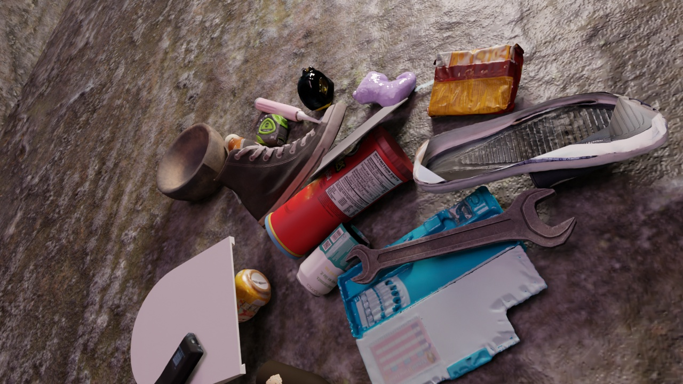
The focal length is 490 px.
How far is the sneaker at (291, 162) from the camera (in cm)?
77.7
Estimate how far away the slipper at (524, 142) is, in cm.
55.8
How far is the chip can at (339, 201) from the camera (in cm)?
69.7
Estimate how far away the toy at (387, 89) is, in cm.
78.3
